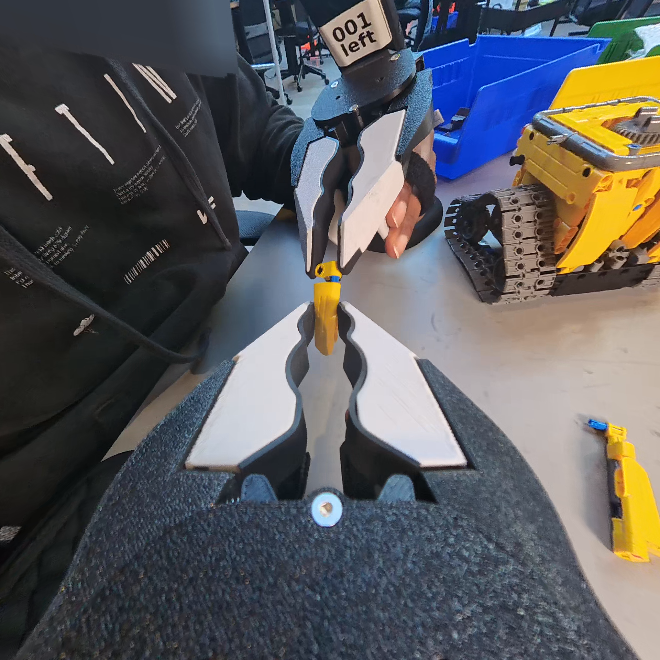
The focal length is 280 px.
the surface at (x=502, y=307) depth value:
24 centimetres.
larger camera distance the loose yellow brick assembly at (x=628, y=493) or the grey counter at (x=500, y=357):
The grey counter.
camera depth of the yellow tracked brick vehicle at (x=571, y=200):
18 centimetres.
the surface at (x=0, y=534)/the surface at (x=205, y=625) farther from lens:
The surface at (x=0, y=534).
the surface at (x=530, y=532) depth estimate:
5 centimetres.
